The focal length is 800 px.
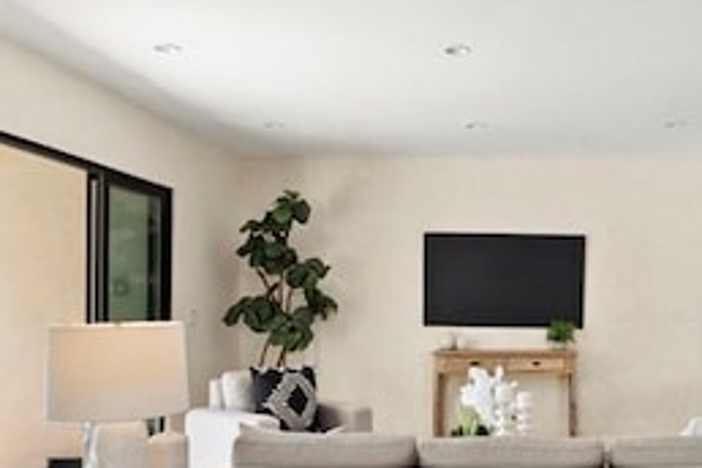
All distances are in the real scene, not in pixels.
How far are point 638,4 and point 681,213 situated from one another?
4.01m

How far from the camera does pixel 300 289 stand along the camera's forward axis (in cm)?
692

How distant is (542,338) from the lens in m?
6.87

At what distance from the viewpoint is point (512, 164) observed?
7048 millimetres

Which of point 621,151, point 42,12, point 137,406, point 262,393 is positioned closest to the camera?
point 137,406

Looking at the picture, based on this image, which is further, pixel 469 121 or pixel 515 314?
pixel 515 314

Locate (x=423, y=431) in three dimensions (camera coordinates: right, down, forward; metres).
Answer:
(0.66, 1.74, 6.99)

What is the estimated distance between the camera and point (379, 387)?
23.4ft

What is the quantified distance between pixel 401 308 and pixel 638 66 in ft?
12.0

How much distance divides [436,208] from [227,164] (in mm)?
1805

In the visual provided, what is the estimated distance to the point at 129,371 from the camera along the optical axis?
262cm

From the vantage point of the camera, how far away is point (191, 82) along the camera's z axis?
4925 mm

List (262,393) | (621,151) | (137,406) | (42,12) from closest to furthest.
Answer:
(137,406) < (42,12) < (262,393) < (621,151)

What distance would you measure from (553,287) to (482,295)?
2.08 feet

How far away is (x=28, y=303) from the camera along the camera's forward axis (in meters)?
6.34

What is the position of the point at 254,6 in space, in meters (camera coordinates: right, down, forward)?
(-0.36, -0.93, 3.58)

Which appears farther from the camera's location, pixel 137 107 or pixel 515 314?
pixel 515 314

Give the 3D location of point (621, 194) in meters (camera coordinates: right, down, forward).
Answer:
(2.41, -0.36, 6.85)

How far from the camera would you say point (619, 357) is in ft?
22.1

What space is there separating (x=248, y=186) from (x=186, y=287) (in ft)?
4.85

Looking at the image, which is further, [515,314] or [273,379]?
[515,314]

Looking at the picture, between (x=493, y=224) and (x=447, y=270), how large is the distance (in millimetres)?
581

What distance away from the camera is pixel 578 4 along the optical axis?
3256 millimetres
